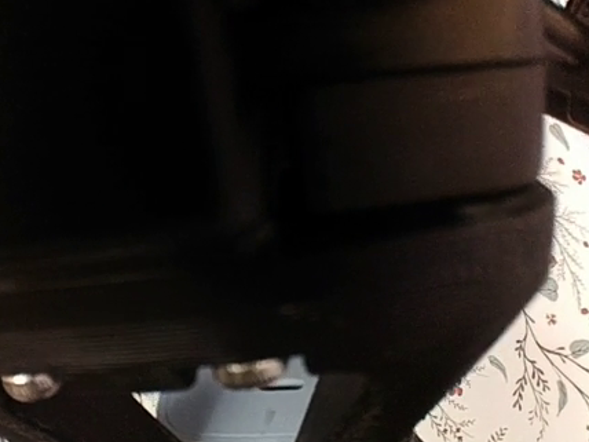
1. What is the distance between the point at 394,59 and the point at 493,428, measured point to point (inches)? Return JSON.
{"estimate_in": 13.2}
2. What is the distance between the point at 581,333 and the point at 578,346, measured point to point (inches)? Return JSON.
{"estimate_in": 0.4}
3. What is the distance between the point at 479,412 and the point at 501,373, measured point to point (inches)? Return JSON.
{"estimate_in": 1.3}
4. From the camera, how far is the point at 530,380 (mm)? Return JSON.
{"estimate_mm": 309}
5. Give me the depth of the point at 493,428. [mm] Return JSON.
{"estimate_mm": 293}
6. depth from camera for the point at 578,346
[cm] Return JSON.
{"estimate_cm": 32.3}
